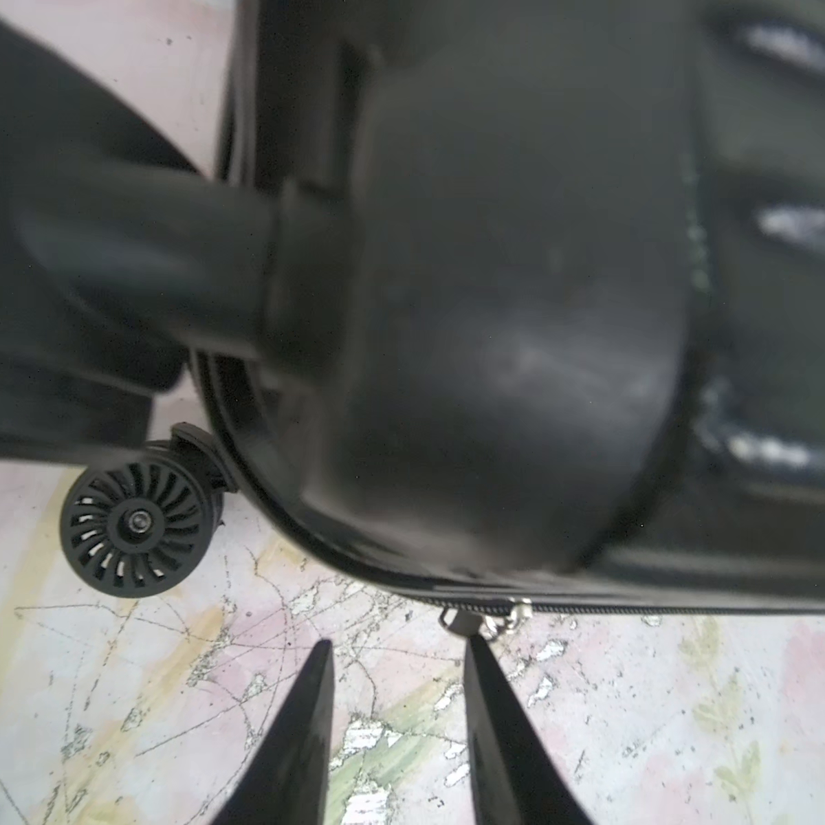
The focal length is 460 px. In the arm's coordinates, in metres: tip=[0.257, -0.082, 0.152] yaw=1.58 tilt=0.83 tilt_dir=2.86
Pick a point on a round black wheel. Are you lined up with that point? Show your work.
Round black wheel: at (141, 511)
Spot straight below the gripper: (314, 608)
Error right in the image ~ -0.071 m
Error up in the image ~ 0.036 m
Image right, in the arm's axes = (cos(yaw), sin(yaw)) = (cos(1.58), sin(1.58)) = (-0.009, 1.000)
Image up, in the arm's axes = (-sin(yaw), cos(yaw)) = (-1.000, -0.009)
Move = error right * image right + error up * image up = -0.071 * (-0.009, 1.000) + 0.036 * (-1.000, -0.009) = (-0.035, -0.071) m
Goal = tip + move = (0.257, -0.082) + (-0.035, -0.071) = (0.222, -0.153) m
Distance to move = sqrt((-0.035)**2 + (-0.071)**2) = 0.079 m
Lined up (within 0.02 m)? 0.079 >= 0.02, so no
